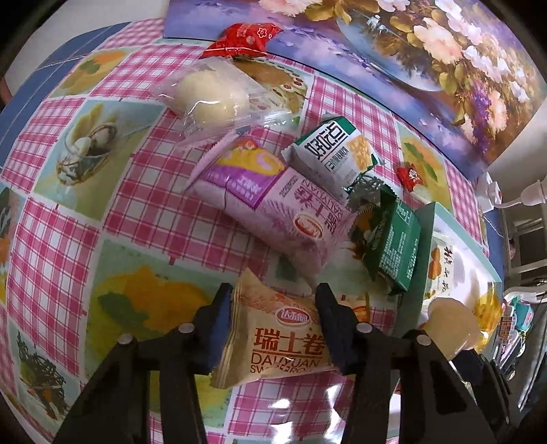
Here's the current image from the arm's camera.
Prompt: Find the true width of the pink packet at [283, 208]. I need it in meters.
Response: approx. 0.044m

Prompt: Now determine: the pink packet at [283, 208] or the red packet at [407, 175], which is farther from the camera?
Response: the red packet

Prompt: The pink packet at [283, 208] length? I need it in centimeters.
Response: approx. 8.4cm

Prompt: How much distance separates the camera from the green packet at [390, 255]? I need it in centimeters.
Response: approx. 13.5cm

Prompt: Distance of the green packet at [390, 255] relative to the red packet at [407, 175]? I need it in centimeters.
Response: approx. 11.1cm

